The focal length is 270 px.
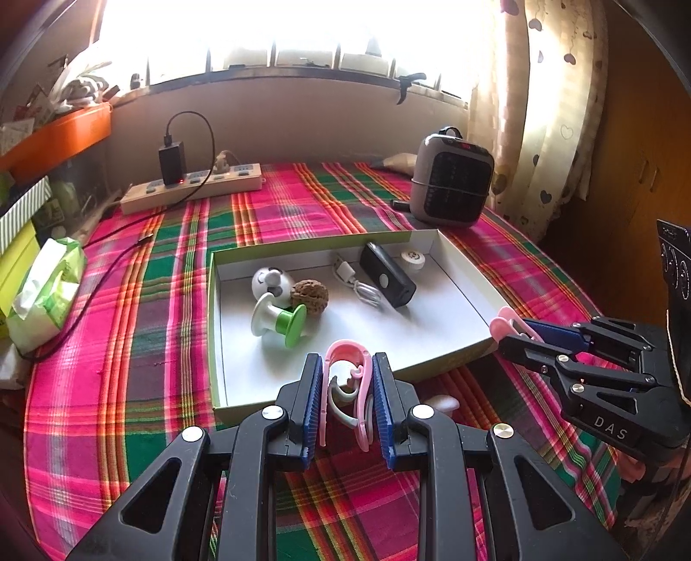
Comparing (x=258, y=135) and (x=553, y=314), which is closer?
(x=553, y=314)

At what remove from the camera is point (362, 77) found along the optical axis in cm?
45.2

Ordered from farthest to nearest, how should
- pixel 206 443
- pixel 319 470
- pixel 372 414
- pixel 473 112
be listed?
pixel 473 112, pixel 319 470, pixel 372 414, pixel 206 443

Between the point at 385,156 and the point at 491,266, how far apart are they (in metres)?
0.422

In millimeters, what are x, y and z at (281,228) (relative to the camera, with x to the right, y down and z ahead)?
(-75, -75, 310)

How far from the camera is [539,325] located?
0.488 ft

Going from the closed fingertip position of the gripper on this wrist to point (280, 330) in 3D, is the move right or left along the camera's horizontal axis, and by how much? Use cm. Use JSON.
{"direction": "left", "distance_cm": 4.4}

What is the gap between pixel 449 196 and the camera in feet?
1.082

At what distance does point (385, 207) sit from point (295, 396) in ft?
1.181

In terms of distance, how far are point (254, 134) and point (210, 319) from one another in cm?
47.7

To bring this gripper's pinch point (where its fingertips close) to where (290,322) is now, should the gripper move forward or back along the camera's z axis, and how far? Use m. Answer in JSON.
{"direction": "forward", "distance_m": 0.040}

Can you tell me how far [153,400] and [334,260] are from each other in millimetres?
197

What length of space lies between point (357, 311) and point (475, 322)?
116mm

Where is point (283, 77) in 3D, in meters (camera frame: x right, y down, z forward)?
(-0.125, -0.442, 0.409)

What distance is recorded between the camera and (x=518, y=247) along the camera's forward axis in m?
0.374

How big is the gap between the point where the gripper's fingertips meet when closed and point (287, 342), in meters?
0.061

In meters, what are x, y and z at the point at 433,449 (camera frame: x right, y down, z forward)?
(0.024, 0.042, 0.059)

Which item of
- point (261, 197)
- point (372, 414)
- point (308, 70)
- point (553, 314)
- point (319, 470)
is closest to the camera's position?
point (372, 414)

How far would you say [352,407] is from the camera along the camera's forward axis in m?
0.104

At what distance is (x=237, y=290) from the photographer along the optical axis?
226 millimetres

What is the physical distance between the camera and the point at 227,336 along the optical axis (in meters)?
0.190

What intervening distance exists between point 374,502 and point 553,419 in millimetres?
174

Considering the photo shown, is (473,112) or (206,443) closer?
(206,443)

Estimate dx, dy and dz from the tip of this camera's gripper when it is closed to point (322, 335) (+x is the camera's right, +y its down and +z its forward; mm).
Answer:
(-16, 0, 75)

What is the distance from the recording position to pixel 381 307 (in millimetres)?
234

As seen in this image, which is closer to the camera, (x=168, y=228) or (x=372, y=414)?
(x=372, y=414)

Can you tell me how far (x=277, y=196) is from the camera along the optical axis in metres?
0.380
